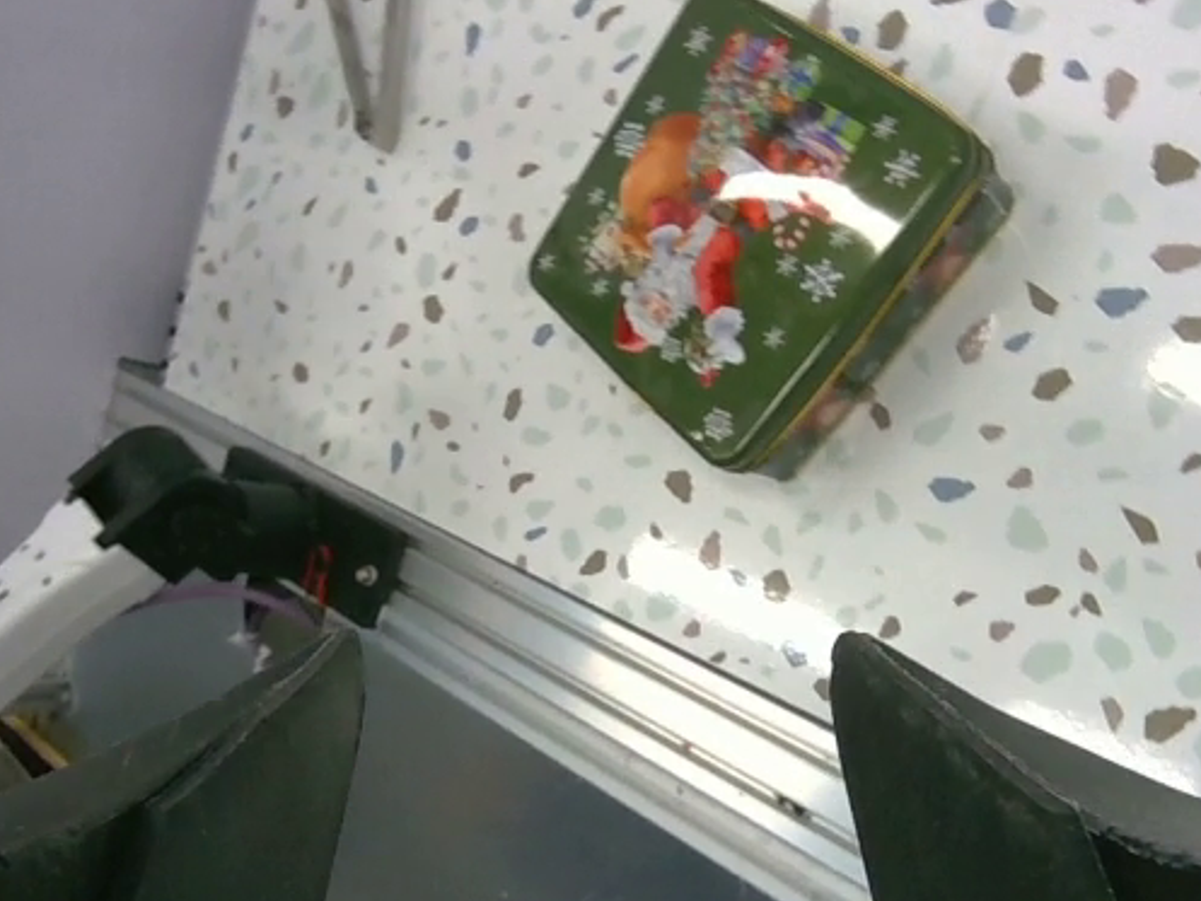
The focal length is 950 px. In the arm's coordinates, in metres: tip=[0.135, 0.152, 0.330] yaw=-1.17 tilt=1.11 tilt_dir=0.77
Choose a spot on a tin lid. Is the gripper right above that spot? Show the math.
Tin lid: pixel (769, 182)
Where the gripper would land: (1035, 648)
Error right in the image ≈ -0.081 m
Error up in the image ≈ 0.201 m
Image right, in the arm's axes = (cos(yaw), sin(yaw)) = (cos(-1.17), sin(-1.17)) = (0.390, -0.921)
Image up, in the arm's axes = (-sin(yaw), cos(yaw)) = (0.921, 0.390)
Move = error right × image right + error up × image up = -0.081 × (0.390, -0.921) + 0.201 × (0.921, 0.390) = (0.154, 0.153) m
New position = tip + move = (0.135, 0.152) + (0.154, 0.153) = (0.289, 0.305) m
Distance to move = √(0.154² + 0.153²) = 0.217 m
Lined up (within 0.02 m)? 0.217 ≥ 0.02, so no
